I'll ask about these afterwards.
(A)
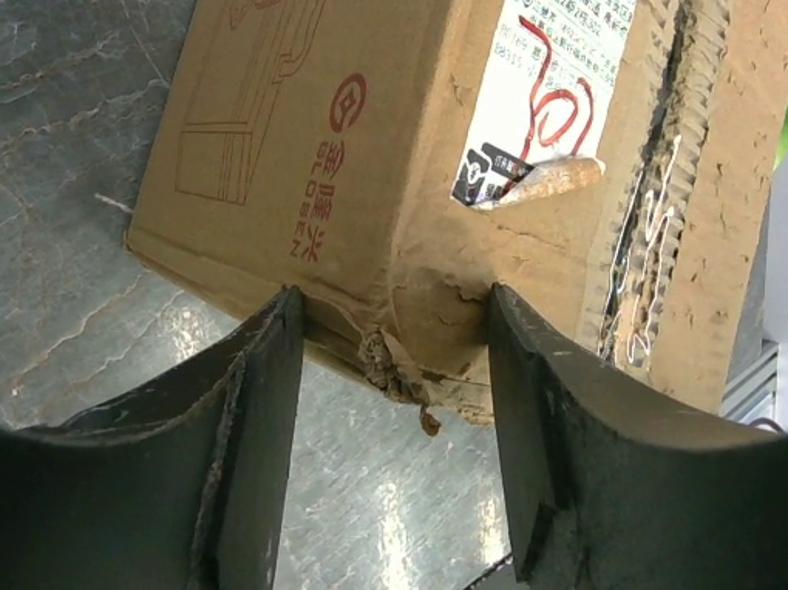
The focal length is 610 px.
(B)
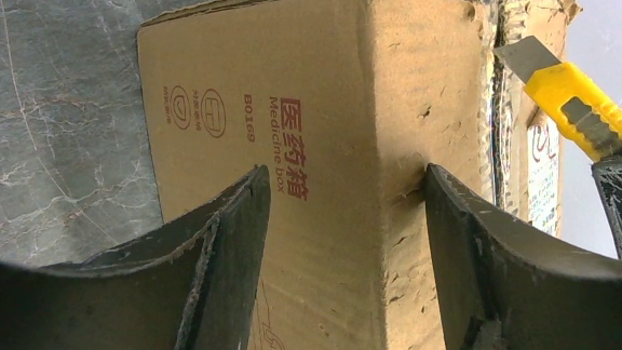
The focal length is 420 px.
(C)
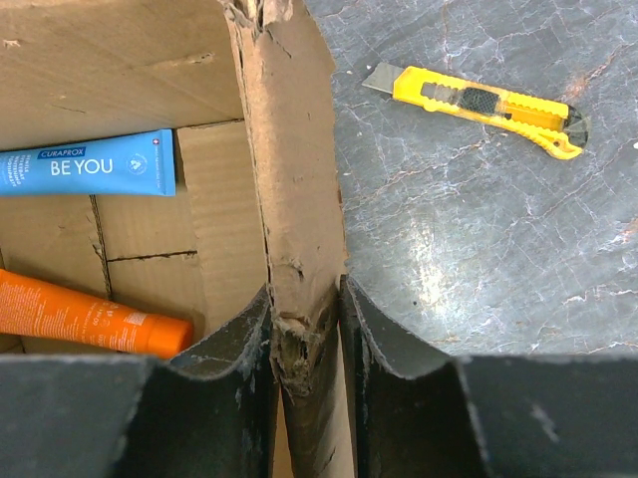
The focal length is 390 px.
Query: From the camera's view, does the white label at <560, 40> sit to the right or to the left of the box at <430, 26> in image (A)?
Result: Right
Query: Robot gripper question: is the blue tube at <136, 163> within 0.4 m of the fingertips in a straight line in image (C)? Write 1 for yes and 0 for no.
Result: 1
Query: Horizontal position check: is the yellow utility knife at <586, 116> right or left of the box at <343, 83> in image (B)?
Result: Right
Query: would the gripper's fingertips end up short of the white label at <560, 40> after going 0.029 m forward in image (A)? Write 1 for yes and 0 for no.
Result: 1
